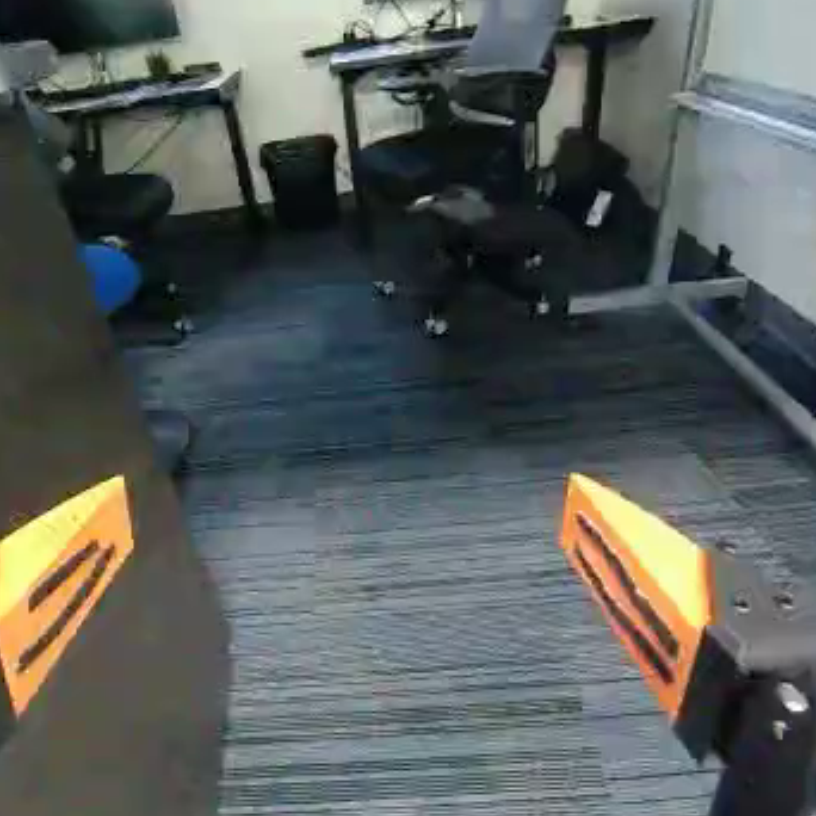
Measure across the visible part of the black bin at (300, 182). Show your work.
True size ≈ 31.4 cm
Opposite edges: (271, 184), (335, 181)
Size in the image = √((335 − 271)² + (184 − 181)²) = 64 px
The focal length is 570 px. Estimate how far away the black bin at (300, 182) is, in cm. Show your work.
Depth = focal length × true size ÷ size in the image = 570 × 31.4 ÷ 64 = 279.7 cm
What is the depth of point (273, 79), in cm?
271.6
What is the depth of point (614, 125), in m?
2.530
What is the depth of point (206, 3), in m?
2.532
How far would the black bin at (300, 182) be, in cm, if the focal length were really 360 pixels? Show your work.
Depth = focal length × true size ÷ size in the image = 360 × 31.4 ÷ 64 = 176.6 cm
